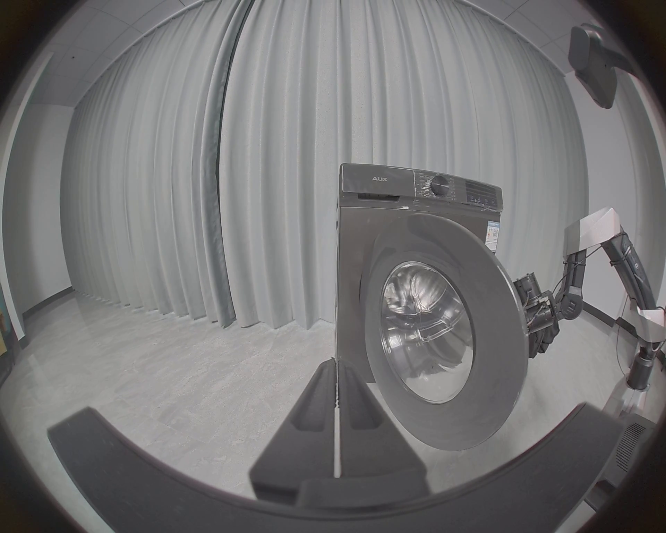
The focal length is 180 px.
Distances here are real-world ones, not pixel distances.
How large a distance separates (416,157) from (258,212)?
0.911 m

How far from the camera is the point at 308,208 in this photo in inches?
37.11

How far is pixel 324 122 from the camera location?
0.821 meters

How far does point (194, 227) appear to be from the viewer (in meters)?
0.888

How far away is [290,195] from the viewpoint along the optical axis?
2.957 feet

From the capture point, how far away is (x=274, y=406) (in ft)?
1.931

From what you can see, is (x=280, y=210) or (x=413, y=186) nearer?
(x=413, y=186)

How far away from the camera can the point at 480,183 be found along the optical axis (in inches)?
18.55

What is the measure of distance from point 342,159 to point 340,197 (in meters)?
0.506

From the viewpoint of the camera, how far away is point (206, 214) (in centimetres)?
86.1

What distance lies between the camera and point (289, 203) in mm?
917

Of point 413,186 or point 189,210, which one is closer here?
point 413,186

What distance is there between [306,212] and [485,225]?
2.675ft

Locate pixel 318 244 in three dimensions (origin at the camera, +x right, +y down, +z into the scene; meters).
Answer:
(-0.079, -0.124, 1.017)

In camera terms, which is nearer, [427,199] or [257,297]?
[427,199]

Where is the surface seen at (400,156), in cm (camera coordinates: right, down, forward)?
(38.6, -62.6, 89.1)

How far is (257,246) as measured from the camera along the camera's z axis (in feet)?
3.177

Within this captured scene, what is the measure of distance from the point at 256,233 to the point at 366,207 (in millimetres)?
690

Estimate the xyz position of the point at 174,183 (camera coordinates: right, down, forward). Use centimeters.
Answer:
(-97.5, -51.5, 82.8)

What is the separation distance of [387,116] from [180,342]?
1.855 meters

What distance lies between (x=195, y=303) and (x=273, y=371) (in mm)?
792

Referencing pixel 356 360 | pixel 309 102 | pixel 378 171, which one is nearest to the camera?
pixel 378 171

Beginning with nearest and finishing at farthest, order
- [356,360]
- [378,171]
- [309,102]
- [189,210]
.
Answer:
[378,171] → [356,360] → [309,102] → [189,210]
